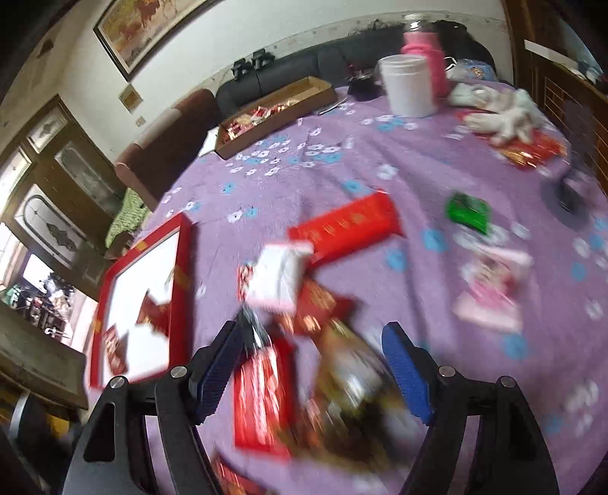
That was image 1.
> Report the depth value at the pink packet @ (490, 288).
From the viewpoint of this photo, the pink packet @ (490, 288) is 14.8 cm away.
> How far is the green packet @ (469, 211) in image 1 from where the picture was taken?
In camera coordinates, the green packet @ (469, 211) in image 1 has a depth of 18.0 cm.
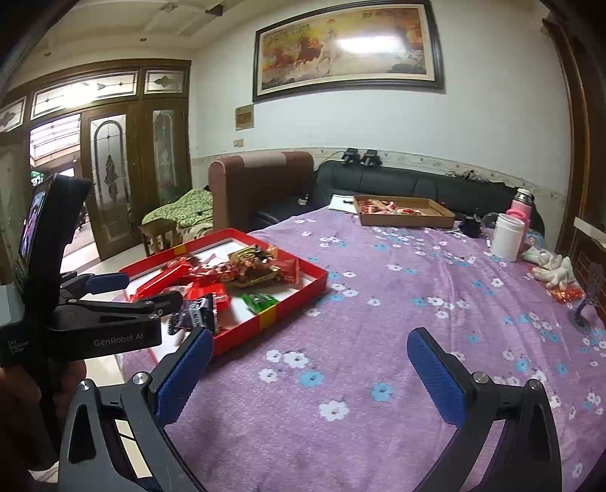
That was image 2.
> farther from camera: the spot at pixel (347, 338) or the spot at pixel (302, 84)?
Measured from the camera, the farther of the spot at pixel (347, 338) and the spot at pixel (302, 84) is the spot at pixel (302, 84).
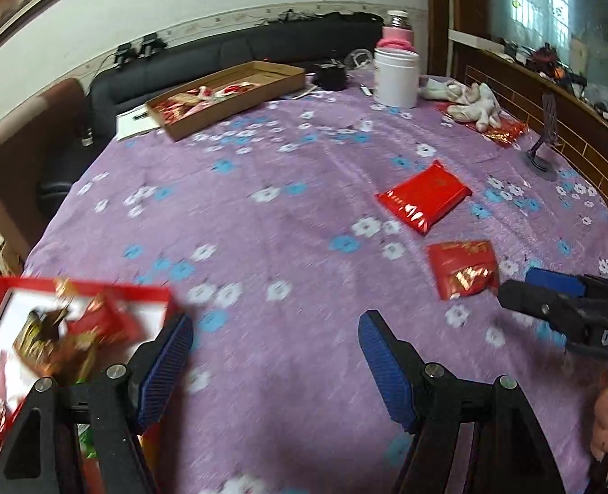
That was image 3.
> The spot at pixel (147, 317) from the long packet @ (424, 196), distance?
The distance separating the spot at pixel (147, 317) and the long packet @ (424, 196) is roughly 27.7 cm.
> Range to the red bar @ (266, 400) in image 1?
The distance between the lens and the red bar @ (266, 400) in image 1 is 15.6 cm.
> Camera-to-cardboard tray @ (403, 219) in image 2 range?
Measured from the camera, the cardboard tray @ (403, 219) in image 2 is 61.3 cm away.
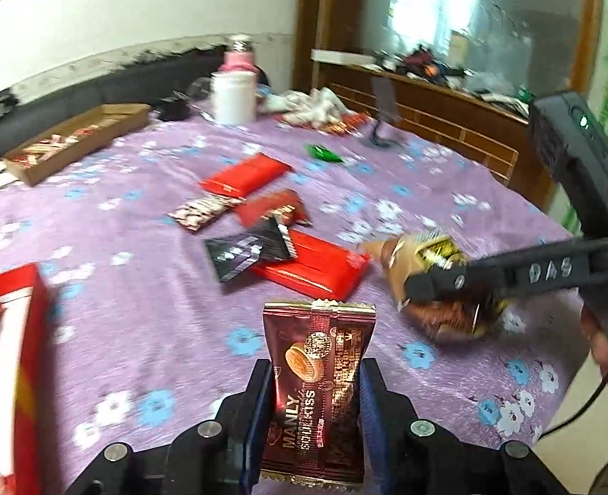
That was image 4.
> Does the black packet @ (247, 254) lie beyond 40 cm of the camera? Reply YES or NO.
NO
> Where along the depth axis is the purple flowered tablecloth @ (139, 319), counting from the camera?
The z-distance from the camera to the purple flowered tablecloth @ (139, 319) is 20.4 cm.
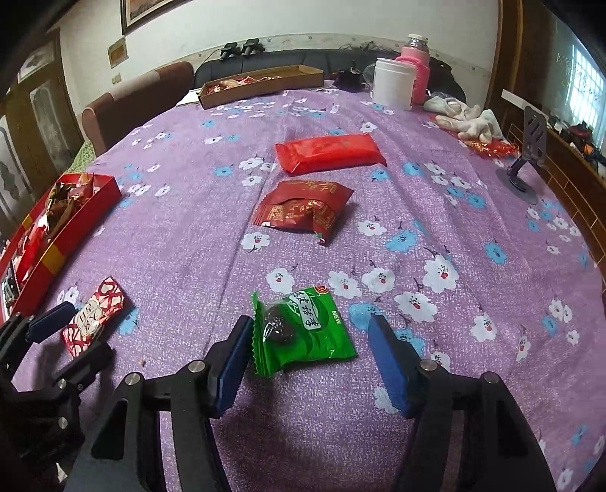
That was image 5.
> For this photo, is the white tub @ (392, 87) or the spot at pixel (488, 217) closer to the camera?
Out of the white tub @ (392, 87) and the spot at pixel (488, 217), closest to the camera is the spot at pixel (488, 217).
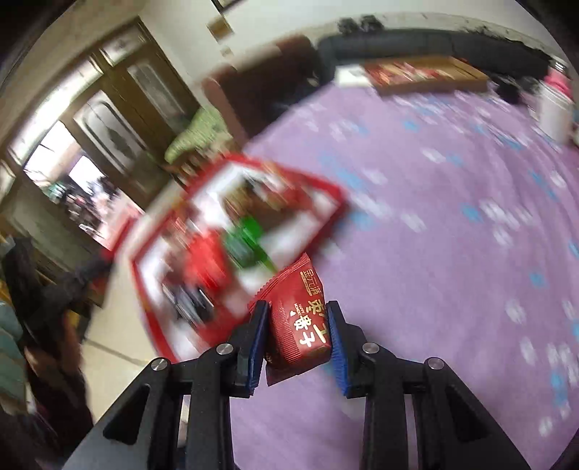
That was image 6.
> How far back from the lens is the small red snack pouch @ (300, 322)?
The z-distance from the camera to the small red snack pouch @ (300, 322) is 9.9 cm.
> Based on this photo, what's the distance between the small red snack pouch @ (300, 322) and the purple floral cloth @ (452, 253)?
Measured point to point, the small red snack pouch @ (300, 322) and the purple floral cloth @ (452, 253) are 16.2 cm apart.
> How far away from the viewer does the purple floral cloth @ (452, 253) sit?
The distance between the lens and the purple floral cloth @ (452, 253) is 16.9 cm.
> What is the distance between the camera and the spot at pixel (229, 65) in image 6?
Along the camera's viewing axis, the spot at pixel (229, 65) in image 6 is 94.1 cm out.
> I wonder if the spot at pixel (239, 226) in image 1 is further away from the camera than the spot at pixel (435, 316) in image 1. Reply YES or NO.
YES
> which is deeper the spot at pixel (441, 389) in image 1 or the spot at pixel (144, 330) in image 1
Of the two, the spot at pixel (441, 389) in image 1 and the spot at pixel (144, 330) in image 1, the farther is the spot at pixel (144, 330) in image 1.
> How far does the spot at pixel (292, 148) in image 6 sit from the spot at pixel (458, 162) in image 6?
Between the spot at pixel (458, 162) in image 6 and the spot at pixel (292, 148) in image 6, the distance is 26.2 cm.
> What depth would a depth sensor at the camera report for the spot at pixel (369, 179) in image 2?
Looking through the camera, the spot at pixel (369, 179) in image 2 is about 160.9 cm away.
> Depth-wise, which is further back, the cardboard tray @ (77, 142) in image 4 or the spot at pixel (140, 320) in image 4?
Between the cardboard tray @ (77, 142) in image 4 and the spot at pixel (140, 320) in image 4, the object deeper in the scene is the cardboard tray @ (77, 142) in image 4.
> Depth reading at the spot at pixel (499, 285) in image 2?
Relative to the camera, the spot at pixel (499, 285) in image 2 sits at a depth of 33.0 cm.
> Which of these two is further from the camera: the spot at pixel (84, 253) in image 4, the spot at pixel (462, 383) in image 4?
Between the spot at pixel (84, 253) in image 4 and the spot at pixel (462, 383) in image 4, the greater distance from the camera belongs to the spot at pixel (84, 253) in image 4.
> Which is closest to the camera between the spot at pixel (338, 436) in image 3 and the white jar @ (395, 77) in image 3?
Looking at the spot at pixel (338, 436) in image 3 and the white jar @ (395, 77) in image 3, what sits nearer the lens is the spot at pixel (338, 436) in image 3.
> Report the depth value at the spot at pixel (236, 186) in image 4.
The spot at pixel (236, 186) in image 4 sits 35.1 cm from the camera.
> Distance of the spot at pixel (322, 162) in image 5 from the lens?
The spot at pixel (322, 162) in image 5 appears at a camera distance of 21.4 cm.
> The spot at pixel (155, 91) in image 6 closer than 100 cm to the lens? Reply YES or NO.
NO
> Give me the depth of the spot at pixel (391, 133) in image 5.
The camera sees the spot at pixel (391, 133) in image 5 at a depth of 26.0 cm.
